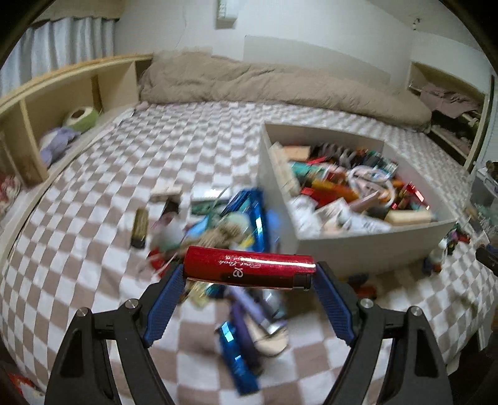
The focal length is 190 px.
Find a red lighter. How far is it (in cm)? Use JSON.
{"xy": [265, 270], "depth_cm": 10.7}
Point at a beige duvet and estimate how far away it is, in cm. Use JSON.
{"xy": [187, 76], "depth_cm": 73.6}
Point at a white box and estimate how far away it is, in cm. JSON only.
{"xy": [350, 253], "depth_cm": 16.7}
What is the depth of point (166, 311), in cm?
8.1
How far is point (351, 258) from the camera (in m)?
0.174
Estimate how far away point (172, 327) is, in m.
0.167
